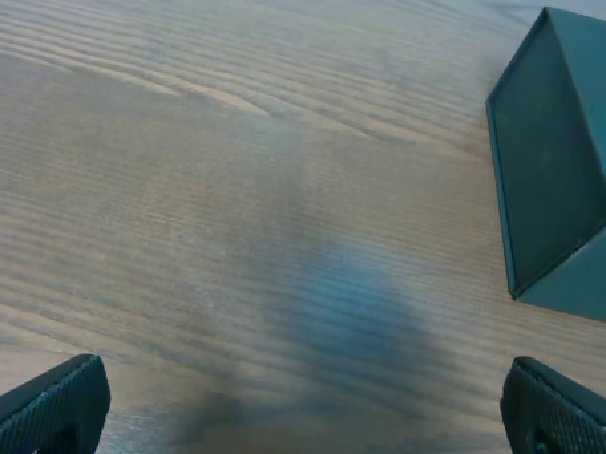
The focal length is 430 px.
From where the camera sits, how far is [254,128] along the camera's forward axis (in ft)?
0.938

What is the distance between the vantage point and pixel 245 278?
0.222m

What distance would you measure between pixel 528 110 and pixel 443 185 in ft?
0.230

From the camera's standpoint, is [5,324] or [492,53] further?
[492,53]

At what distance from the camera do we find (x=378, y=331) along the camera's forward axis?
218 mm

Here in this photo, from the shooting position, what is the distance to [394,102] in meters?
0.328

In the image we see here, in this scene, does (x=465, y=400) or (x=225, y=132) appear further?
(x=225, y=132)

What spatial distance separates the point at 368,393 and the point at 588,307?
135 mm

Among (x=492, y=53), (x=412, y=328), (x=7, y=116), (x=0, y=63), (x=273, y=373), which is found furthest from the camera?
(x=492, y=53)

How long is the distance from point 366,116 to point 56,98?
206mm

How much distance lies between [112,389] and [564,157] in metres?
0.244

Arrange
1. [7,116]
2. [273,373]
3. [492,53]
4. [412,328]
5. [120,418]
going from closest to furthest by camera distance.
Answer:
[120,418], [273,373], [412,328], [7,116], [492,53]

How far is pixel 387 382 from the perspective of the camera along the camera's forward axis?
0.667 ft

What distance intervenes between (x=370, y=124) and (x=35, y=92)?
0.221m

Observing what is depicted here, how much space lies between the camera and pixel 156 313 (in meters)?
0.203

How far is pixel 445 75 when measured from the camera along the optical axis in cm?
36.2

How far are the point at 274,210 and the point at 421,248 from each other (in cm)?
8.9

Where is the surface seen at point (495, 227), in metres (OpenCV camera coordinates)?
(0.121, 0.000, 0.272)

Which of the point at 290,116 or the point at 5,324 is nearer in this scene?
the point at 5,324

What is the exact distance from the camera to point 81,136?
257 mm

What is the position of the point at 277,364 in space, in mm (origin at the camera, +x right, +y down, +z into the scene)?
(-12, 64, 200)

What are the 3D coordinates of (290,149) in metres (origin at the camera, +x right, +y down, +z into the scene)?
(-0.008, -0.050, 0.280)

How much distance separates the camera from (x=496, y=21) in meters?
0.435
